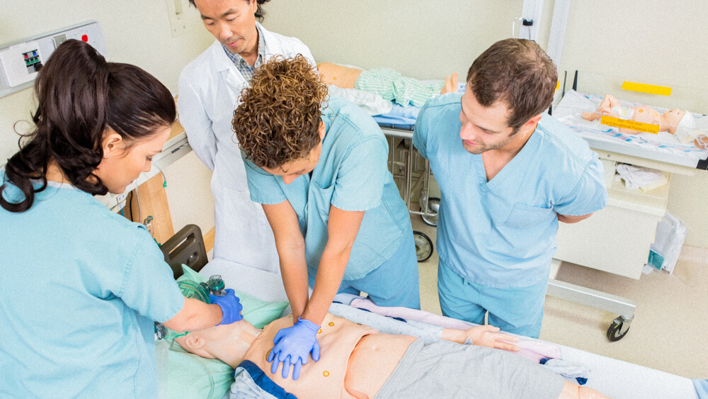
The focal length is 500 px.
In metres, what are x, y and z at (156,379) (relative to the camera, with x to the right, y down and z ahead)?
(-0.46, 0.41, 1.15)

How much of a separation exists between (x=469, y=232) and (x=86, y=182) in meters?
1.01

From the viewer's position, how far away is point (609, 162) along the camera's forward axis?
2.29 metres

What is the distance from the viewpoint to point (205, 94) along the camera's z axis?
5.46 ft

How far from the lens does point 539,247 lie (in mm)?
1494

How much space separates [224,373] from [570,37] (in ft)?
7.62

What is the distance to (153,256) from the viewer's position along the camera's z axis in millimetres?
939

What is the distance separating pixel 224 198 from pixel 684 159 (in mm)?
1864

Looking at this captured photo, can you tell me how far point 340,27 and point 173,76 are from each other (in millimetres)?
1049

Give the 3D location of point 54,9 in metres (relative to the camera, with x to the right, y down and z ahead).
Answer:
(-1.20, -0.76, 2.01)

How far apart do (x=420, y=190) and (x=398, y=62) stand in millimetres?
816

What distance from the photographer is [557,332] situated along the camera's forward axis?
2.38m

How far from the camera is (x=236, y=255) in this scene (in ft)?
6.54

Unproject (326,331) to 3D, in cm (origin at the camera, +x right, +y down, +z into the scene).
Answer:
(-8, 40, 151)

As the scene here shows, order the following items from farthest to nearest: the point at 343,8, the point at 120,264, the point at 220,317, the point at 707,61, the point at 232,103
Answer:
1. the point at 343,8
2. the point at 707,61
3. the point at 232,103
4. the point at 220,317
5. the point at 120,264

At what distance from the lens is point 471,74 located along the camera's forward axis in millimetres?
1202

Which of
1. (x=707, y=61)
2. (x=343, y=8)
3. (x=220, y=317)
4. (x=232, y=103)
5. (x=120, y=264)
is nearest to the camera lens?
(x=120, y=264)

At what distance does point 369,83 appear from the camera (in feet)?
8.73

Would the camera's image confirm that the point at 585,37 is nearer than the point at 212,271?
No

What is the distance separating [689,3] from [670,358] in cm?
163

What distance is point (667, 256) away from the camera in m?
2.57

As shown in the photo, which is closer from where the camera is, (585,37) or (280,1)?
(585,37)

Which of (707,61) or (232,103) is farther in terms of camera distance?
(707,61)
